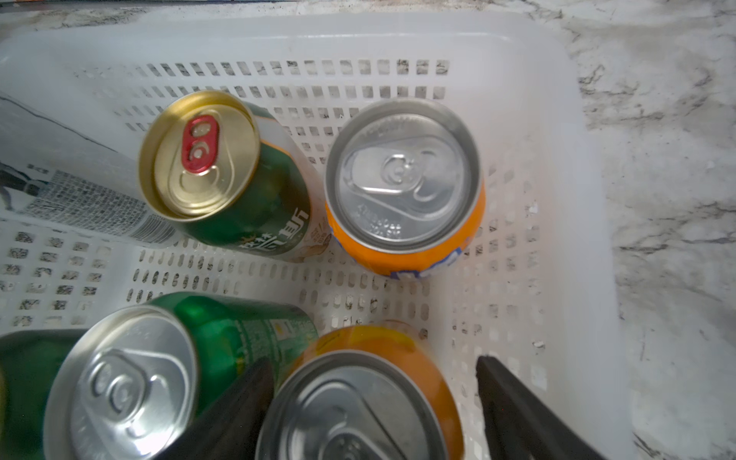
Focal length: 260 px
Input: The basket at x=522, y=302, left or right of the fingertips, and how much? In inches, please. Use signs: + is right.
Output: 2.5
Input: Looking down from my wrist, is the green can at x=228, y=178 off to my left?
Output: yes
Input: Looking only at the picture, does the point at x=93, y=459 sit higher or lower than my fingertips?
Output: lower
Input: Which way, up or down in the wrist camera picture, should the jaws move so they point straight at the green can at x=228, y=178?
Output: up
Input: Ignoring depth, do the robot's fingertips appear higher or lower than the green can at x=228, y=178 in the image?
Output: lower
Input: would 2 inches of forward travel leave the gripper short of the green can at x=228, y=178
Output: no
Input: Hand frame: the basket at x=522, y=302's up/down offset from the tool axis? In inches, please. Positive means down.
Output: -0.6
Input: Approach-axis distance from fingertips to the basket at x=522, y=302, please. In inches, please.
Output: 0.8
